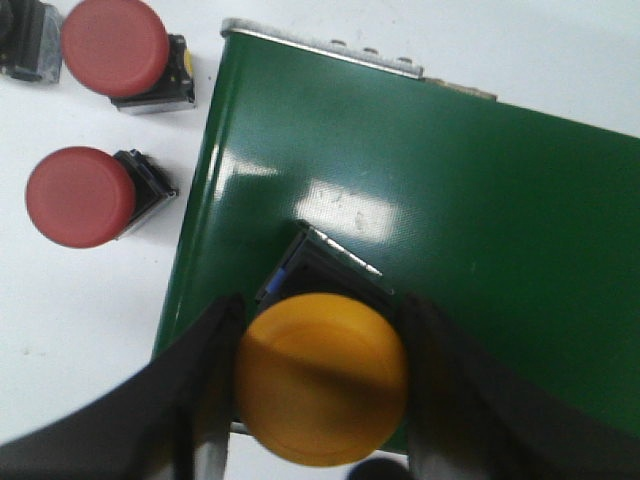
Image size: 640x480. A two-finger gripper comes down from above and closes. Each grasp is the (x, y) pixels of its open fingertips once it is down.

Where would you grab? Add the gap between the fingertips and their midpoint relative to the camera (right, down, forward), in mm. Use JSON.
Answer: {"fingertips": [[102, 126], [107, 267]], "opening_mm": 59, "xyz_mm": [-92, -9, 209]}

